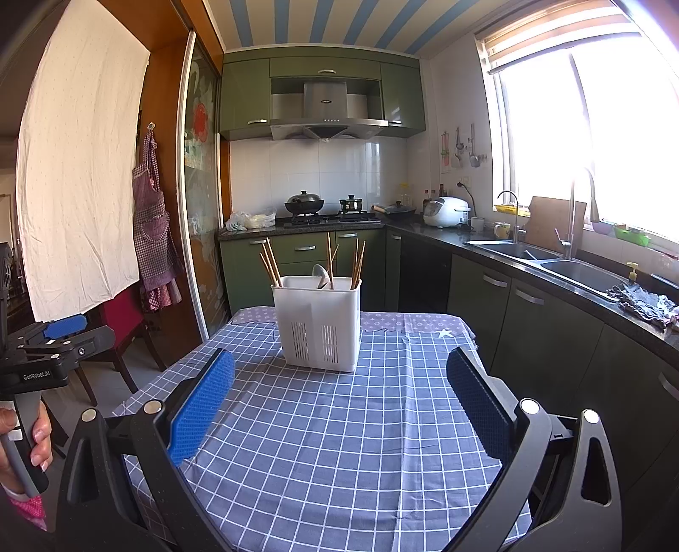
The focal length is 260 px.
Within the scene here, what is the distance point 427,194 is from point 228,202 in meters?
1.76

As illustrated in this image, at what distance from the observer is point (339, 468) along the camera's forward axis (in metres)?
0.26

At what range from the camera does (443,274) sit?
1.25 metres

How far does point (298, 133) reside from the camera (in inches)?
77.63

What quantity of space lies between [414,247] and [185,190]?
1397mm

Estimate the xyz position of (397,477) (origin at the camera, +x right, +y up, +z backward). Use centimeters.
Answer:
(7.0, -23.0, -23.6)

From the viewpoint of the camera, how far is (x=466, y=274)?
3.455 feet

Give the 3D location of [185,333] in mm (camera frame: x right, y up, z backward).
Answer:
(-939, -325, -1397)

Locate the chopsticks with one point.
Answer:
[272,263]

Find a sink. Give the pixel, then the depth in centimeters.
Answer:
[552,259], 83.9 centimeters

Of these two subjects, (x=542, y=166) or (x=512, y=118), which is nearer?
(x=542, y=166)

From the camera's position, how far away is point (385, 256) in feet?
6.76

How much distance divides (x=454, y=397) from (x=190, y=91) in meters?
1.88

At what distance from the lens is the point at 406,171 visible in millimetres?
2434

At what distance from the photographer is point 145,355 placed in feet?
5.18

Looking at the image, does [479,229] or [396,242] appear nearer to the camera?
[479,229]

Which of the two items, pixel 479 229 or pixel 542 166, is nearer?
pixel 542 166

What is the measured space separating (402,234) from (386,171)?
3.442ft

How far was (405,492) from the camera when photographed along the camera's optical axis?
0.21 metres
